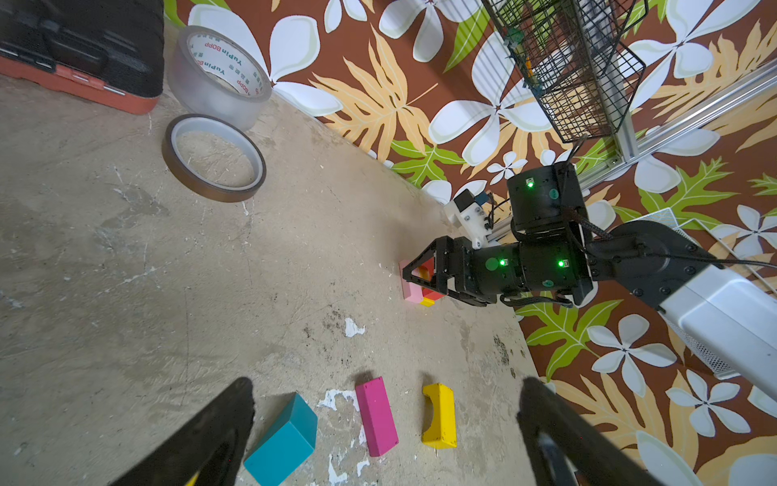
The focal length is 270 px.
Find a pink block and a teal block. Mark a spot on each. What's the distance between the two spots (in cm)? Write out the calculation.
Pink block: at (370, 392), depth ~ 27.9 cm
Teal block: at (287, 444), depth ~ 20.0 cm
Difference across the image ~ 5.7 cm
Depth difference = 27.9 - 20.0 = 7.9 cm
Straight-line distance = sqrt(difference across the image**2 + depth difference**2) = sqrt(5.7**2 + 7.9**2) = 9.7 cm
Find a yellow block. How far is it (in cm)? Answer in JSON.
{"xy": [438, 438], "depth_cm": 30.1}
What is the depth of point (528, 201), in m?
0.291
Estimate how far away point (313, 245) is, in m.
0.332
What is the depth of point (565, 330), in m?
0.688
